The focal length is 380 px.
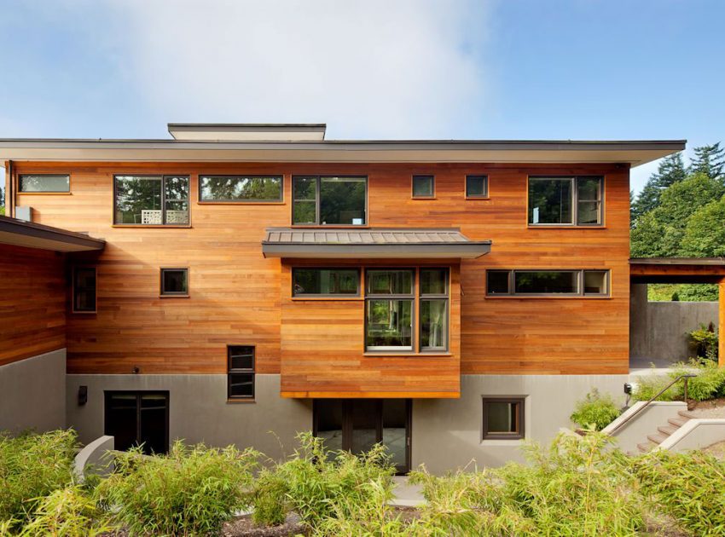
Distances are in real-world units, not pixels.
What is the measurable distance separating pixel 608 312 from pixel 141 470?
349 inches

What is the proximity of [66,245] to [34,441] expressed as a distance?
12.3 ft

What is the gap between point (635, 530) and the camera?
11.3ft

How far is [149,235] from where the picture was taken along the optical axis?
8.20m

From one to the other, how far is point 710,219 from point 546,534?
38.5 meters

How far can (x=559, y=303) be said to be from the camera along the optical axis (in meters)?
8.29

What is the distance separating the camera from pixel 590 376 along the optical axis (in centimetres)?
828

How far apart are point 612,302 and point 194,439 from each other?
9.42 m

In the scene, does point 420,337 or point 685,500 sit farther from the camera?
point 420,337

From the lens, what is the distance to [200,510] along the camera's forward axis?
3.81 m

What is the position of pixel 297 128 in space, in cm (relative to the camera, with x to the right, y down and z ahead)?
(-169, -363, 991)

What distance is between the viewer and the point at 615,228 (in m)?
8.37

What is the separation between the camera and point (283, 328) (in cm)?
738

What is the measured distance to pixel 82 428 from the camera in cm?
809

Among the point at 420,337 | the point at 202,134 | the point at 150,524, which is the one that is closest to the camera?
the point at 150,524

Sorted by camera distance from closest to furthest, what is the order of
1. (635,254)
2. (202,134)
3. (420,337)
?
(420,337)
(202,134)
(635,254)

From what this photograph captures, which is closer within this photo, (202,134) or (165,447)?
(165,447)

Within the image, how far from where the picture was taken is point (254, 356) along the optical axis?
8.15m

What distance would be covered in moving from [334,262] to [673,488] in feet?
18.5

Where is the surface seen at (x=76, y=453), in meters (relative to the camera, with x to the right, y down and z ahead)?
(-5.09, 3.28, 6.81)

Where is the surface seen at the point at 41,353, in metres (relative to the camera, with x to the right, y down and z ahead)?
(-6.21, 1.64, 7.41)

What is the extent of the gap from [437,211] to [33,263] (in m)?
8.03
